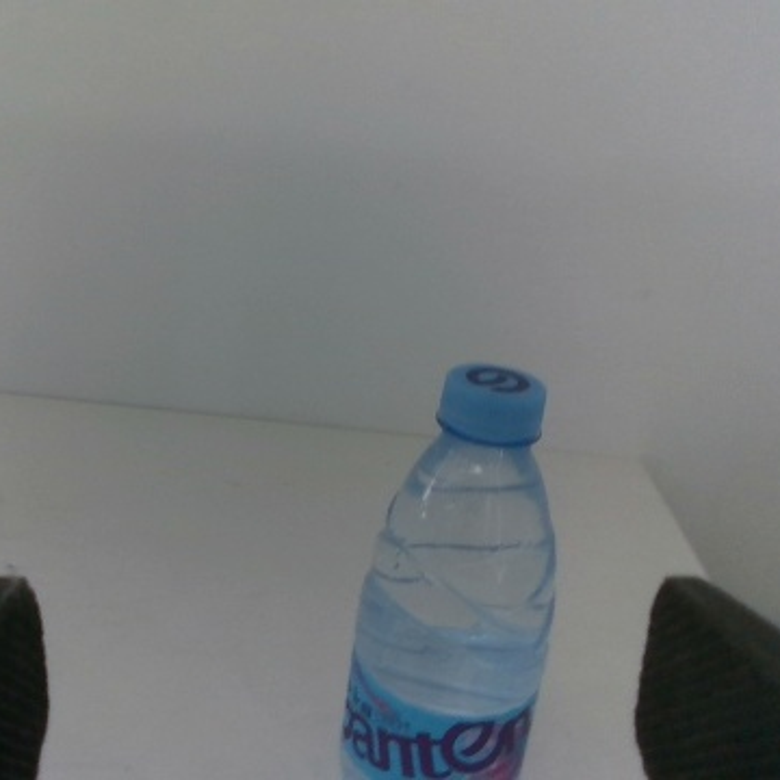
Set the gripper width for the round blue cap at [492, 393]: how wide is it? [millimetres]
30
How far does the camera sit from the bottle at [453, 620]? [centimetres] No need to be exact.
31
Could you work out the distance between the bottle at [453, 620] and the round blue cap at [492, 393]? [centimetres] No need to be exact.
7
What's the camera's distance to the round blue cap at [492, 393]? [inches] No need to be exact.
11
